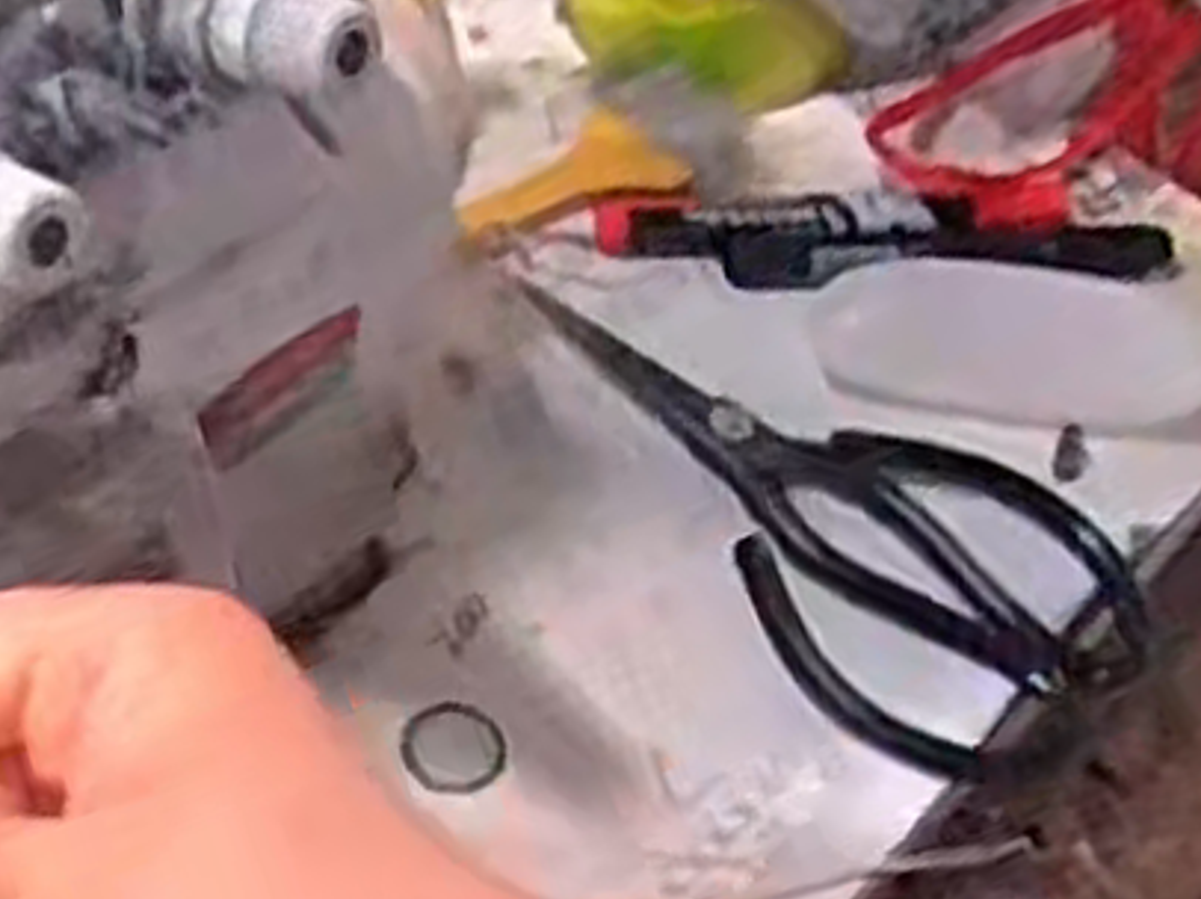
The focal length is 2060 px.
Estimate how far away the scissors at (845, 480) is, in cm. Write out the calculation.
Edge pixels: (524, 297), (1146, 610)
True size across the line of sight ≈ 18.7 cm
Size in the image = √((1146 - 524)² + (610 - 297)²) = 696 px
Distance from the camera = focal length · true size / size in the image = 2060 · 18.7 / 696 = 55.3 cm
